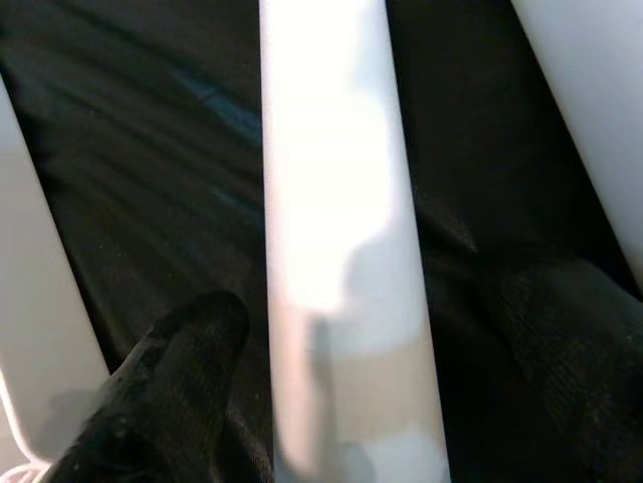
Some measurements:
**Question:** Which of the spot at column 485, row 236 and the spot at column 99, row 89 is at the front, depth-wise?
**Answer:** Closer: the spot at column 485, row 236

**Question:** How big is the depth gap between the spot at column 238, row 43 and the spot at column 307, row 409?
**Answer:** 1.5 inches behind.

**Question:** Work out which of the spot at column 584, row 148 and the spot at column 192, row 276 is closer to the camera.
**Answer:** The nearer one is the spot at column 584, row 148.

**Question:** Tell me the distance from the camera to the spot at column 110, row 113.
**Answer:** The spot at column 110, row 113 sits about 4.8 inches away.

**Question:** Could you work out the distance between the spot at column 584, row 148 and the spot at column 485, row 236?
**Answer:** My estimate is 1.1 inches.

